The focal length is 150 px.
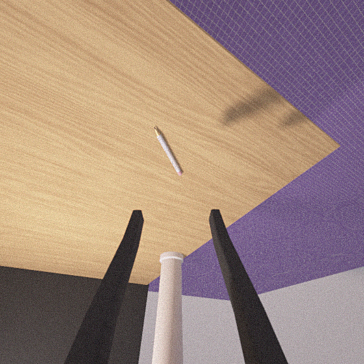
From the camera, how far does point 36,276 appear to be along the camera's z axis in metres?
0.643

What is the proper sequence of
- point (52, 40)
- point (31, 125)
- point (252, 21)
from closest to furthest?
point (52, 40), point (31, 125), point (252, 21)

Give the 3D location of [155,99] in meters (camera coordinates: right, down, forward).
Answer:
(-0.038, -0.116, 0.205)

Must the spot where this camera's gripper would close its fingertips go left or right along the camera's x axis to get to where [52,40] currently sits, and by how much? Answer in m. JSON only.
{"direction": "left", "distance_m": 0.141}

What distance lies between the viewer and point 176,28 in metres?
0.160

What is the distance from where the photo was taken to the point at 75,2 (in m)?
0.147

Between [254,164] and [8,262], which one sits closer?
[254,164]

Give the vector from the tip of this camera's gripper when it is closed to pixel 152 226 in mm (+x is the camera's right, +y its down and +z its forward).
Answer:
(-80, 95, 276)

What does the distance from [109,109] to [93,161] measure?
10.8 cm

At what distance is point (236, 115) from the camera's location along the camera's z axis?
221mm

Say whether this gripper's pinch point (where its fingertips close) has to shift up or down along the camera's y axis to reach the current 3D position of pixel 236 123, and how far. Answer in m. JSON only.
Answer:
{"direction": "up", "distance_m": 0.126}

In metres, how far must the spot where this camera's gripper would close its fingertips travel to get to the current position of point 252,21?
0.977

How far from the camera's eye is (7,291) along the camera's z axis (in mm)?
578

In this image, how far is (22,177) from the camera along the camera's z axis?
0.298 metres

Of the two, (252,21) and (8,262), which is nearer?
(8,262)

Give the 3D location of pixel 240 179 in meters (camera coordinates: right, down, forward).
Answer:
(0.124, -0.005, 0.307)

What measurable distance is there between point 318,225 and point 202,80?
7.991 ft

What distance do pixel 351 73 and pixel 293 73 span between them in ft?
1.038

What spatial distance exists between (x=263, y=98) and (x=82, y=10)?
0.760 feet

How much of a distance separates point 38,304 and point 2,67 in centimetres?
84.4

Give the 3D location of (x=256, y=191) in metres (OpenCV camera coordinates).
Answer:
(0.168, 0.021, 0.330)

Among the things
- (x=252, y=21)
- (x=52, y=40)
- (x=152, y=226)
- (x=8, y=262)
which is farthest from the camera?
(x=252, y=21)

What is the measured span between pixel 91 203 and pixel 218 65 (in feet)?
1.223

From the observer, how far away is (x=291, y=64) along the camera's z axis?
767 millimetres

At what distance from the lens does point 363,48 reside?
0.728 meters

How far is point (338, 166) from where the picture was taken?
1209mm
